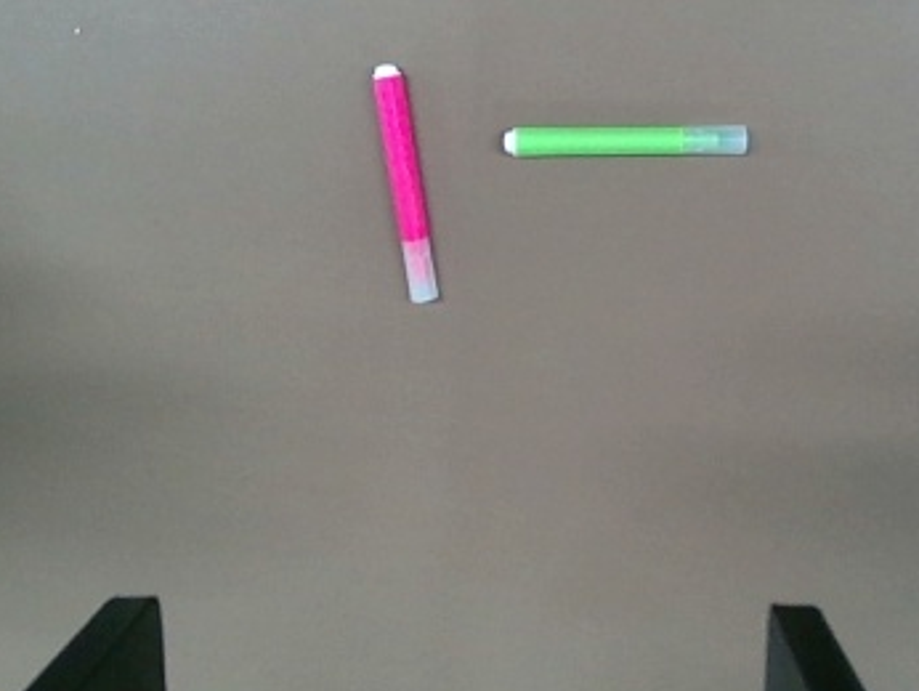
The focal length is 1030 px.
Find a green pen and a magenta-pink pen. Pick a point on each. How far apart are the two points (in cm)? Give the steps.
Green pen: pixel (652, 139), depth: about 56.6 cm
Magenta-pink pen: pixel (386, 81), depth: about 55.8 cm
Offset in the image plane: about 14.8 cm
Depth offset = 56.6 - 55.8 = 0.8 cm
Straight-line distance = sqrt(offset in the image plane^2 + depth offset^2) = sqrt(14.8^2 + 0.8^2) = 14.8 cm
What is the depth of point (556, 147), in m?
0.567
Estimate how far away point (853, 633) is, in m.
0.624
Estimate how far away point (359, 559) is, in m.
0.624
